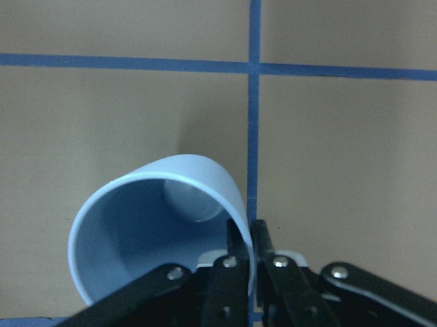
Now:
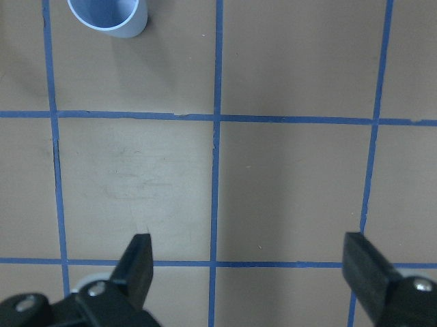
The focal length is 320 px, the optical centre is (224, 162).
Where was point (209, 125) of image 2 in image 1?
out of view
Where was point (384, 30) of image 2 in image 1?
out of view
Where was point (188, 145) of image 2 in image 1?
out of view
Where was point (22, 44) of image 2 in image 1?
out of view
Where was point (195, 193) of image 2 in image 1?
out of view
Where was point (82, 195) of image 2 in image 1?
out of view
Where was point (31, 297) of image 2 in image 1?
on the gripper
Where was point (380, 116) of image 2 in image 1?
out of view
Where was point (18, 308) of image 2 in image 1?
on the gripper
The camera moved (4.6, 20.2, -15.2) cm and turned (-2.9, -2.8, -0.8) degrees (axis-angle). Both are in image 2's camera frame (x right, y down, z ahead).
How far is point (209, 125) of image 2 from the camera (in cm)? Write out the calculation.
Same point in image 1: out of view, so can't triangulate
Estimated depth ≈ 47.3 cm
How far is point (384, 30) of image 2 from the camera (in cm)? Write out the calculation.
Same point in image 1: out of view, so can't triangulate
Estimated depth ≈ 45.2 cm
